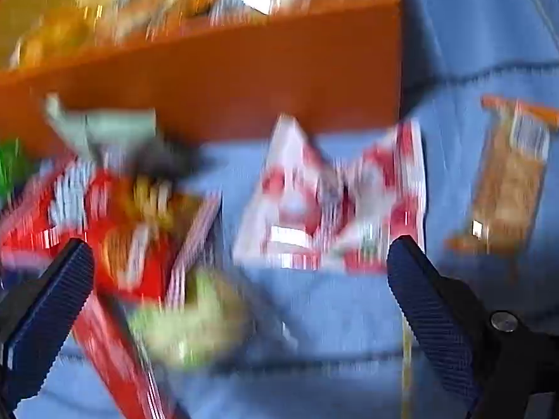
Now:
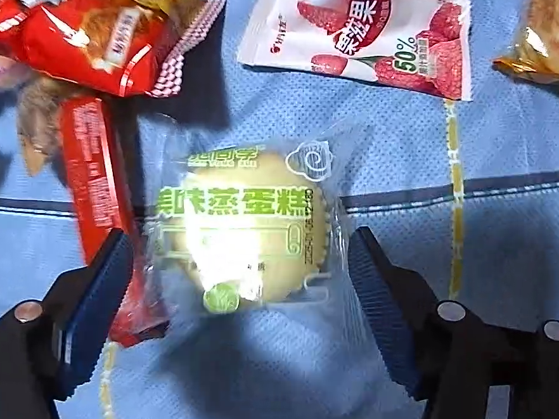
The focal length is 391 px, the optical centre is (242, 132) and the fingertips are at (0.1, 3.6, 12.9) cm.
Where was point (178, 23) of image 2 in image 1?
[181, 231]
